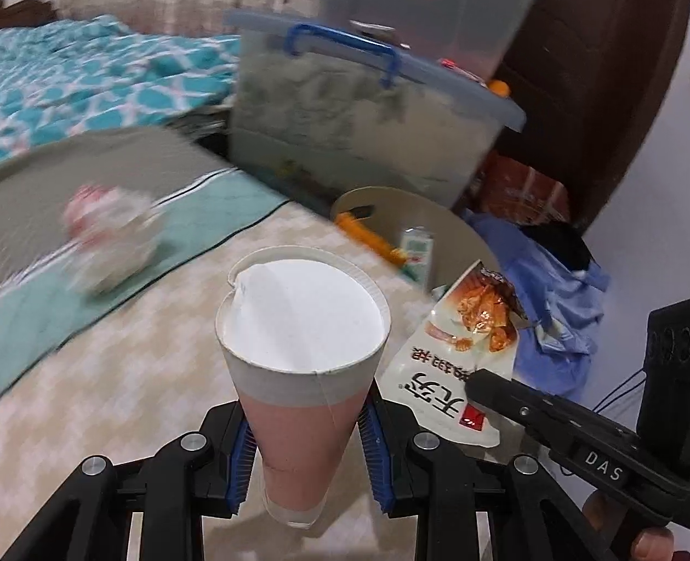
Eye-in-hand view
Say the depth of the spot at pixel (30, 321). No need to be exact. 15 cm
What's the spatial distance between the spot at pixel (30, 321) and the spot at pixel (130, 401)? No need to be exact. 10 cm
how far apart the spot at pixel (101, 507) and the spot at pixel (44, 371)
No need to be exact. 15 cm
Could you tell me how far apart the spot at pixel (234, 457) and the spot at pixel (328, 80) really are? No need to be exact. 46 cm
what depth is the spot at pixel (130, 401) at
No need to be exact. 14 cm
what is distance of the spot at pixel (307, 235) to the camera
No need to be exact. 29 cm
